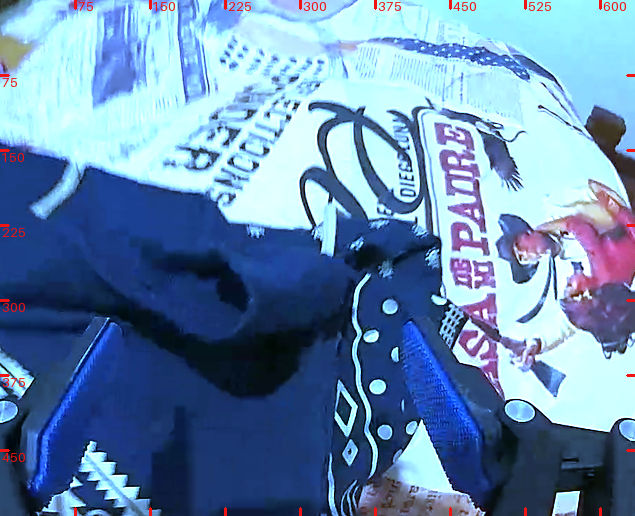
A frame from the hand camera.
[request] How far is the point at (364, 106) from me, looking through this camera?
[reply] about 36.0 cm
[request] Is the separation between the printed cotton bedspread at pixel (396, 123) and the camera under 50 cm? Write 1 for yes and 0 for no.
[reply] 1
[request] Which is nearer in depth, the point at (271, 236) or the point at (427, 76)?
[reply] the point at (271, 236)
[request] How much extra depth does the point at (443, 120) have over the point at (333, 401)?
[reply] about 16.8 cm
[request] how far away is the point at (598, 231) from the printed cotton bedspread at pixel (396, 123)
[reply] about 20.8 cm
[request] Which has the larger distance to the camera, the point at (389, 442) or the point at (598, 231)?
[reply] the point at (598, 231)
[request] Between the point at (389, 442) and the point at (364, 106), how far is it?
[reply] about 27.3 cm
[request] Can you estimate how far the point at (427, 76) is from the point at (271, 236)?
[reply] about 31.4 cm
